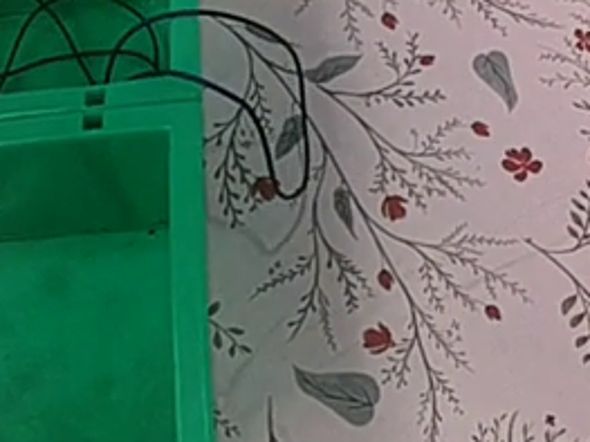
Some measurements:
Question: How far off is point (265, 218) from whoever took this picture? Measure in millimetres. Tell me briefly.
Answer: Point (265, 218) lies at roughly 310 millimetres from the camera.

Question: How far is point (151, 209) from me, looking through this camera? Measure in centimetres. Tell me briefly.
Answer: From the viewpoint of this photo, point (151, 209) is 28.6 centimetres away.

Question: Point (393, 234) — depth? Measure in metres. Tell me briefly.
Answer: In camera coordinates, point (393, 234) has a depth of 0.306 metres.

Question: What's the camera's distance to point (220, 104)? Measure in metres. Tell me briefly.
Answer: In this image, the depth of point (220, 104) is roughly 0.332 metres.

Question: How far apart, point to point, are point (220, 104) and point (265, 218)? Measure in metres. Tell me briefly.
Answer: A straight line from point (220, 104) to point (265, 218) would be 0.059 metres long.

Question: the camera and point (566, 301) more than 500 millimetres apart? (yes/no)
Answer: No

